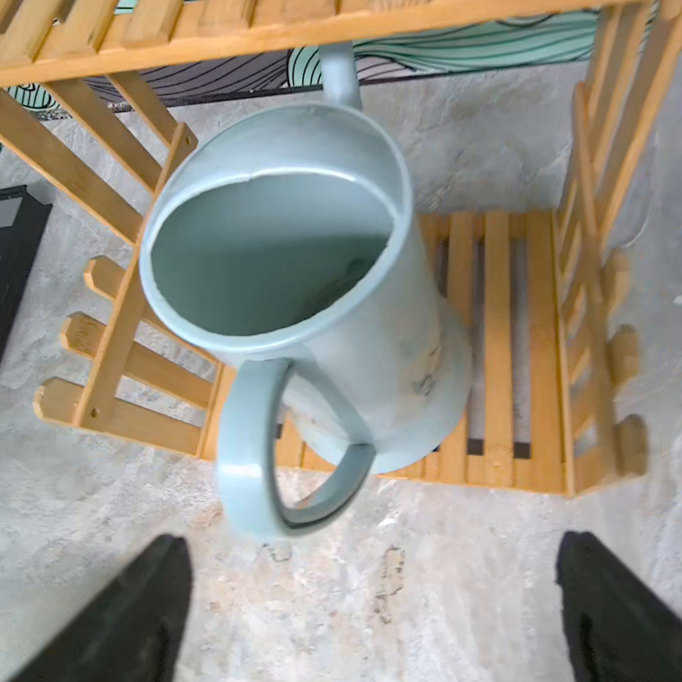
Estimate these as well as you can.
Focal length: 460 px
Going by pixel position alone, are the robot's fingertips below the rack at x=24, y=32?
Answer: Yes.
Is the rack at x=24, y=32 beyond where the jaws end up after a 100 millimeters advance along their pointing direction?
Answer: Yes
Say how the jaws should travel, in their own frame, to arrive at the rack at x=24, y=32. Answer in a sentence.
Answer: In the end effector's own frame, reaching the rack at x=24, y=32 takes a move of 5.8 inches left, 3.6 inches up and 6.2 inches forward.
